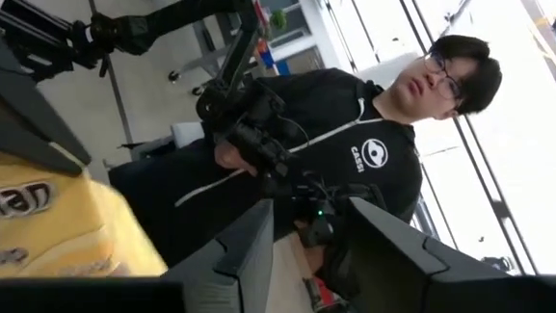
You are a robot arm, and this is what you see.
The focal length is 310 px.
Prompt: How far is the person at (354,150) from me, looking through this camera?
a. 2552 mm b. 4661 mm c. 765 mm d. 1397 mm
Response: c

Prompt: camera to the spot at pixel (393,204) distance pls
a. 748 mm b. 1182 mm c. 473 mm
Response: a

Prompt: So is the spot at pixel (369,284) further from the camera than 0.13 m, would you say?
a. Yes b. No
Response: b

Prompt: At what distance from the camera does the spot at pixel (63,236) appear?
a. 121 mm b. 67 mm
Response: a

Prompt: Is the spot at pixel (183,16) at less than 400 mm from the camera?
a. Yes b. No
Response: b

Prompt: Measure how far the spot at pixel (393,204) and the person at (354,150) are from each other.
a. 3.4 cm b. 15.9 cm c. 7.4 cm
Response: b

